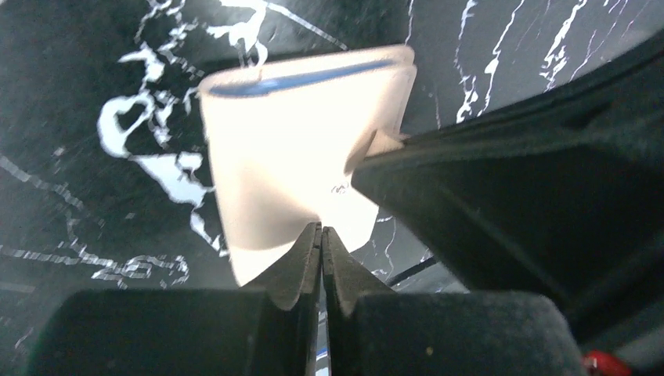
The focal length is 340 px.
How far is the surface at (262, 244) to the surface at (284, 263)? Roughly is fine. approximately 6 centimeters
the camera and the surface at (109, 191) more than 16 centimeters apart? no
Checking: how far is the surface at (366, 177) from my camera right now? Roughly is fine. approximately 13 centimeters
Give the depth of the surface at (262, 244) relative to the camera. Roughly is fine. approximately 16 centimeters
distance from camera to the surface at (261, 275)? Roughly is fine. approximately 9 centimeters
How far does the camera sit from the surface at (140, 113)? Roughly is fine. approximately 10 centimeters
